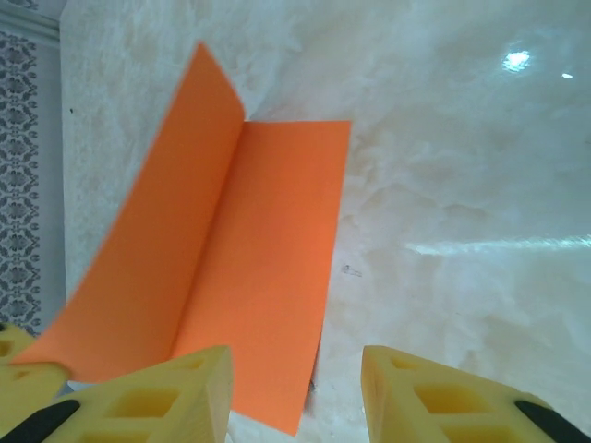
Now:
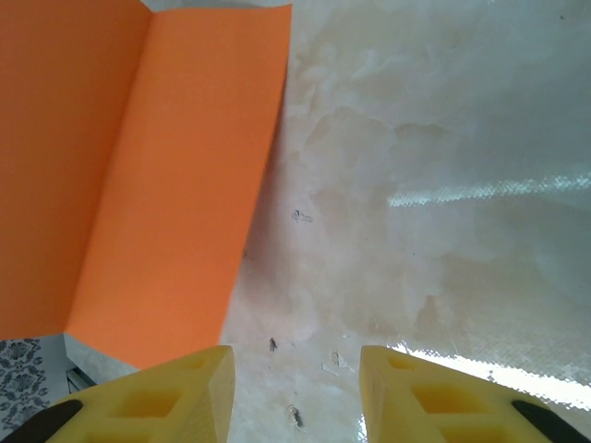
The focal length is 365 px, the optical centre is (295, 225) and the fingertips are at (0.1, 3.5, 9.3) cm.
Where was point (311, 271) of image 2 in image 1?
[357, 320]
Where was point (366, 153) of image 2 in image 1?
[417, 224]
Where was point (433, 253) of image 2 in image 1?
[475, 314]
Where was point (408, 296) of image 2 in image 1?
[450, 350]
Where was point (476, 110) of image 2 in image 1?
[519, 201]
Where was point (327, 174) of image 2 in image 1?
[379, 237]
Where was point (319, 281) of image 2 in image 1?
[364, 329]
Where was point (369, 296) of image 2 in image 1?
[412, 347]
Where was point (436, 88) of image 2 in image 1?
[483, 179]
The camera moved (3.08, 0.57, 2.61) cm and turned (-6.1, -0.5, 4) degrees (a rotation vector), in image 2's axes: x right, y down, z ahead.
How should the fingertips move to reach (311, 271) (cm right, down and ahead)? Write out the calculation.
In image 1: (357, 320)
Lens distortion: small
Without the rotation = (357, 320) rotated by (6.1, 0.5, -4) degrees = (364, 275)
Parallax in x = 364 − 311 = 53 px
Pixels from centre = 364 − 295 = 69 px
Depth = (focal length × move right − pixels from centre × move ahead) ÷ parallax = (365 × 3.08 − 69 × 2.61) ÷ 53 = (1124.2 − 180.09) ÷ 53 = 944.11 ÷ 53 = 17.8 cm
Right of the camera = (x − centre x) × depth ÷ focal length = (311 − 295) × 17.8 ÷ 365 = 0.8 cm
Down from the camera = (y − centre y) × depth ÷ focal length = (271 − 225) × 17.8 ÷ 365 = 2.2 cm
From the fingertips = (right, down, depth) − fingertips = (0.8, 2.2, 17.8) − (0.1, 3.5, 9.3) = (0.7, -1.3, 8.5) cm
Between the fingers? no
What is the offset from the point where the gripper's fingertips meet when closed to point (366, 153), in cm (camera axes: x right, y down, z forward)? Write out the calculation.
In image 1: (417, 224)
Lens distortion: small
Without the rotation = (417, 224) rotated by (6.1, 0.5, -4) degrees = (420, 176)
Parallax in x = 420 − 366 = 54 px
Pixels from centre = 420 − 295 = 125 px
Depth = (focal length × move right − pixels from centre × move ahead) ÷ parallax = (365 × 3.08 − 125 × 2.61) ÷ 54 = (1124.2 − 326.25) ÷ 54 = 797.95 ÷ 54 = 14.8 cm
Right of the camera = (x − centre x) × depth ÷ focal length = (366 − 295) × 14.8 ÷ 365 = 2.9 cm
Down from the camera = (y − centre y) × depth ÷ focal length = (153 − 225) × 14.8 ÷ 365 = -2.9 cm
From the fingertips = (right, down, depth) − fingertips = (2.9, -2.9, 14.8) − (0.1, 3.5, 9.3) = (2.8, -6.4, 5.5) cm
Between the fingers? no
